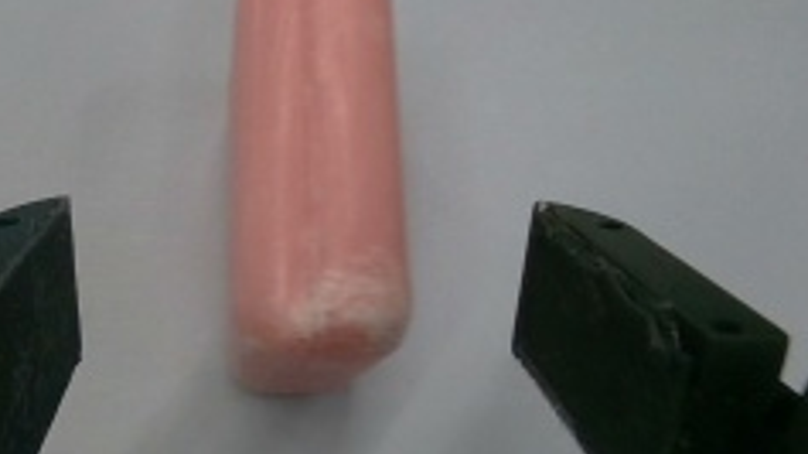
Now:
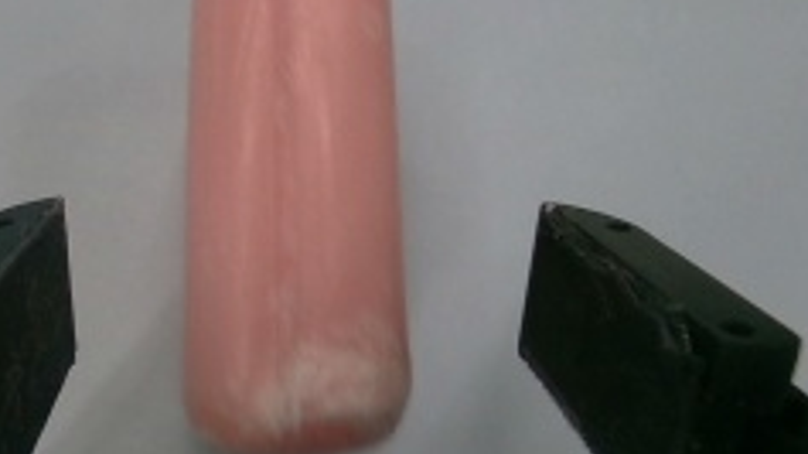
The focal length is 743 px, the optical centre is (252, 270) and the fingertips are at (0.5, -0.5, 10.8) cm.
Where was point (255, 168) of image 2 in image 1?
[288, 138]
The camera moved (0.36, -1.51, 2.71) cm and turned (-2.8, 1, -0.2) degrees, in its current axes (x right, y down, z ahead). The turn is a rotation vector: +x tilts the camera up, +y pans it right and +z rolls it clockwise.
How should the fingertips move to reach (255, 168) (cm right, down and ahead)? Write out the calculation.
Match in image 1: (288, 138)
Lens distortion: small
Corrected for the turn = (288, 138) rotated by (2.8, -1, 0.2) degrees = (276, 100)
Parallax in y = 100 − 168 = -68 px
Pixels from centre = 100 − 270 = -170 px
Depth = (focal length × move down − pixels from centre × move ahead) / parallax = (743 × (-1.51) − (-170) × 2.71) / (-68) = (-1121.93 − (-460.7)) / (-68) = -661.23 / (-68) = 9.7 cm
Right of the camera = (x − centre x) × depth / focal length = (255 − 252) × 9.7 / 743 = 0.0 cm
Down from the camera = (y − centre y) × depth / focal length = (168 − 270) × 9.7 / 743 = -1.3 cm
Offset = (right, down, depth) − fingertips = (0.0, -1.3, 9.7) − (0.5, -0.5, 10.8) = (-0.5, -0.8, -1.1) cm
Is that point where the fingertips would close? maybe
